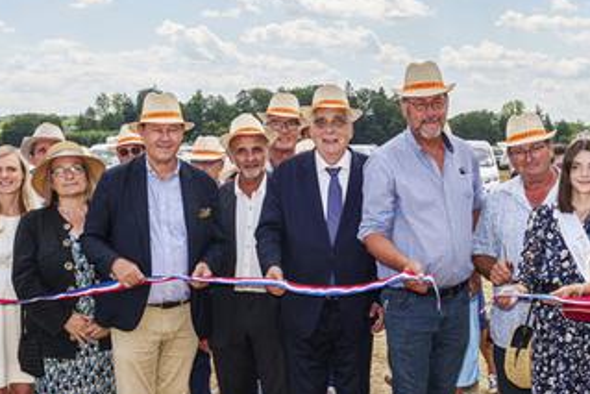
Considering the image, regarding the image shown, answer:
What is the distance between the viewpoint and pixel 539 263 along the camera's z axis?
16.8 ft

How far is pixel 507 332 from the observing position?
557 cm

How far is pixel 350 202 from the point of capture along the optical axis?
5.53m

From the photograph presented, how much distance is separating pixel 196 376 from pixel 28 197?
2345 millimetres

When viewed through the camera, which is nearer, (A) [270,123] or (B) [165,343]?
(B) [165,343]

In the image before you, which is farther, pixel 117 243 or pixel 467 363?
pixel 467 363

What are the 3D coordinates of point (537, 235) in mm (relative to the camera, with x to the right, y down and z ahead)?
(1254, 201, 5156)

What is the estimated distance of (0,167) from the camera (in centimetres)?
573

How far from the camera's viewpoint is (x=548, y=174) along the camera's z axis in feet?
18.2

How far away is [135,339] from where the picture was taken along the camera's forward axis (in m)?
5.45

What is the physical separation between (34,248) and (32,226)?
0.13 meters

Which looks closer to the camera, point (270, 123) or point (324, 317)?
point (324, 317)

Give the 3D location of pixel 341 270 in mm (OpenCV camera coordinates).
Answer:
(254, 402, 5485)

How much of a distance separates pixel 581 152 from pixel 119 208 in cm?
246

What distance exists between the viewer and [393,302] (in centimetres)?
526

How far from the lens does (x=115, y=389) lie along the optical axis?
5791mm

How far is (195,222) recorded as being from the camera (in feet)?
18.3

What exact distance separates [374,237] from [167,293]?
3.82 ft

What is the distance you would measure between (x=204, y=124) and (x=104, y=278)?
67.5 metres

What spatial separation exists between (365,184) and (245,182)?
50.3 inches

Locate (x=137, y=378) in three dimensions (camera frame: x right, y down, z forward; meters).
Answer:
(-0.84, 0.97, 5.48)
